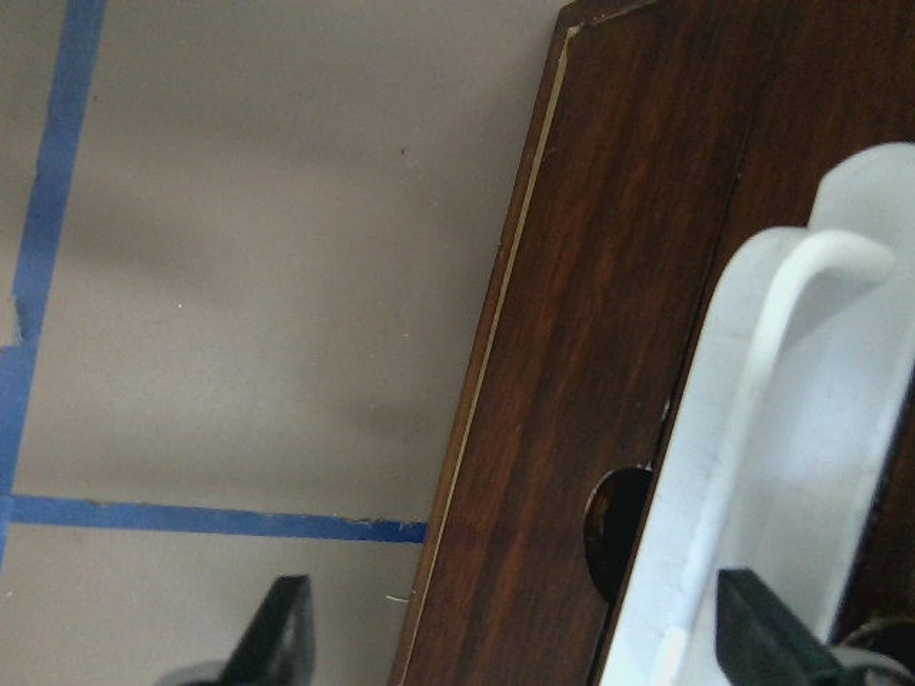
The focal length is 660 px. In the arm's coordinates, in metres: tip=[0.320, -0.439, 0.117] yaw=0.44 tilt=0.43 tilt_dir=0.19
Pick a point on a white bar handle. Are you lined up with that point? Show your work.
White bar handle: at (787, 428)
Where the gripper would land: (369, 436)
Offset right in the picture ≈ 0.039 m
Offset up in the picture ≈ 0.047 m
Picture right, in the arm's axes = (cos(yaw), sin(yaw)) = (cos(0.44), sin(0.44)) = (0.905, 0.426)
Picture up, in the arm's axes = (-sin(yaw), cos(yaw)) = (-0.426, 0.905)
Move = offset right × picture right + offset up × picture up = 0.039 × (0.905, 0.426) + 0.047 × (-0.426, 0.905) = (0.015, 0.059) m
Target = tip + move = (0.320, -0.439) + (0.015, 0.059) = (0.335, -0.380) m
Distance to move = √(0.015² + 0.059²) = 0.061 m
Lined up (within 0.02 m)? 0.061 ≥ 0.02, so no
